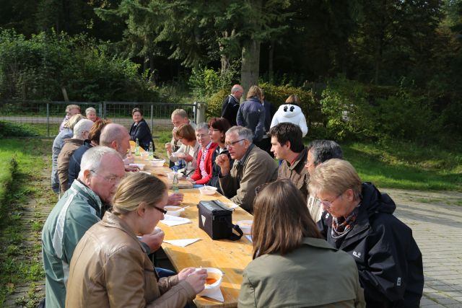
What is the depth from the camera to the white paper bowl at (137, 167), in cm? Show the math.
Opposite edges: (128, 165), (145, 165)
Real size across the view ≈ 24.6 cm
Size in pixels = 145 - 128 = 17 px
Focal length ≈ 450 px
Distance from the camera = focal length · real size / size in pixels = 450 · 24.6 / 17 = 651.2 cm
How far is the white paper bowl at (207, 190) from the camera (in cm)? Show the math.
Opposite edges: (199, 191), (217, 191)
Real size across the view ≈ 19.9 cm
Size in pixels = 217 - 199 = 18 px
Distance from the camera = focal length · real size / size in pixels = 450 · 19.9 / 18 = 497.5 cm
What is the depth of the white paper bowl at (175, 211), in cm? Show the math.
Opposite edges: (165, 207), (185, 210)
Real size across the view ≈ 19.2 cm
Size in pixels = √((185 - 165)² + (210 - 207)²) = 20 px
Distance from the camera = focal length · real size / size in pixels = 450 · 19.2 / 20 = 432.0 cm
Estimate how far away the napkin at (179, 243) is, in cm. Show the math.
Opposite edges: (163, 242), (200, 239)
Real size across the view ≈ 28.5 cm
Size in pixels = √((200 - 163)² + (242 - 239)²) = 37 px
Distance from the camera = focal length · real size / size in pixels = 450 · 28.5 / 37 = 346.6 cm
